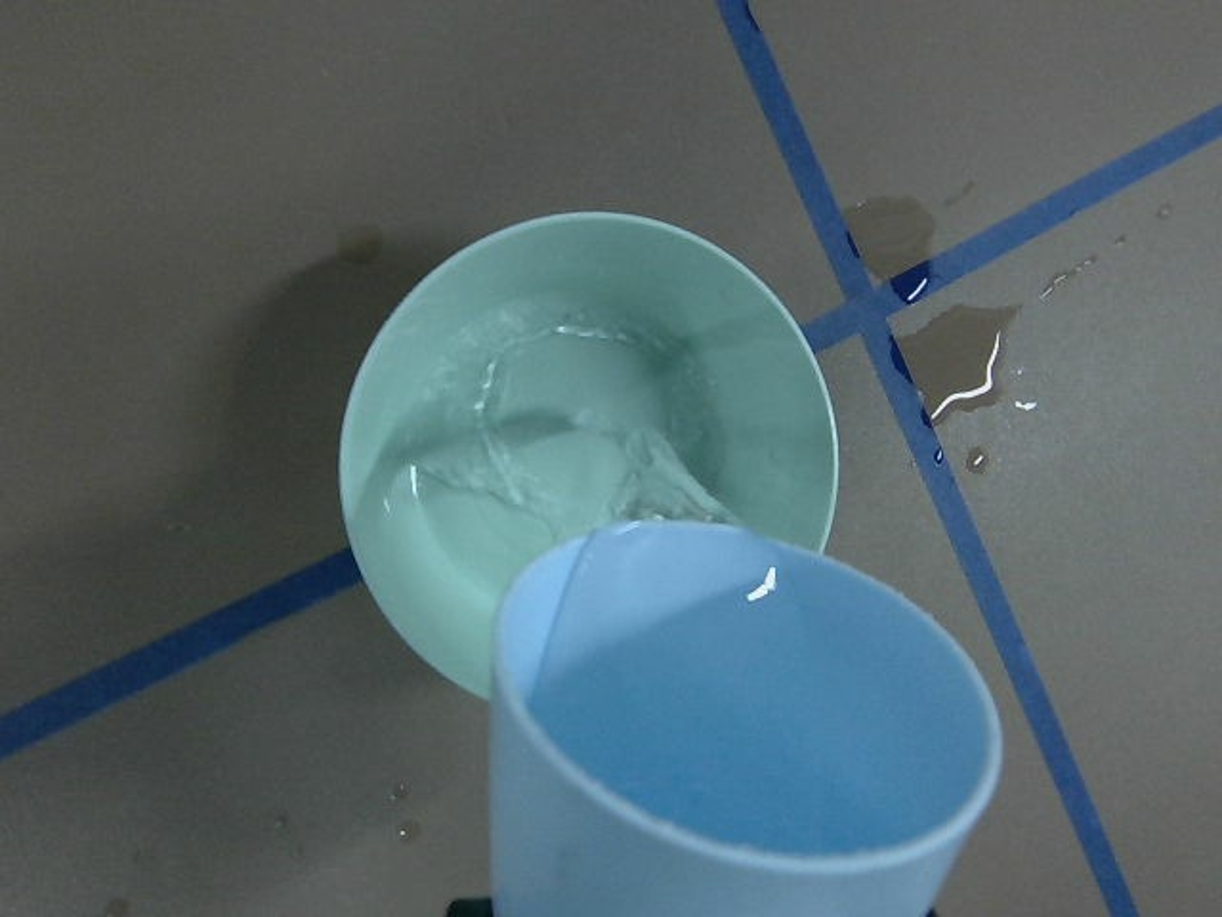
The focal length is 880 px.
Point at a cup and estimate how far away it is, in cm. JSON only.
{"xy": [833, 707], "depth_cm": 14.5}
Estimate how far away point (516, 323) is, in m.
0.235
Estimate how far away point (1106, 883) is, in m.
0.297
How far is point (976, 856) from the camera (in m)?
0.285
